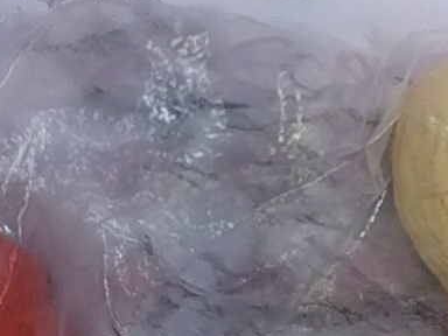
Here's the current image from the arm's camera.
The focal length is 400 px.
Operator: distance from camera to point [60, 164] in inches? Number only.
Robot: 5.8
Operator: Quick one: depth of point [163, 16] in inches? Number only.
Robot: 6.2
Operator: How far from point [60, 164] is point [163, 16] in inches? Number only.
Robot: 2.9
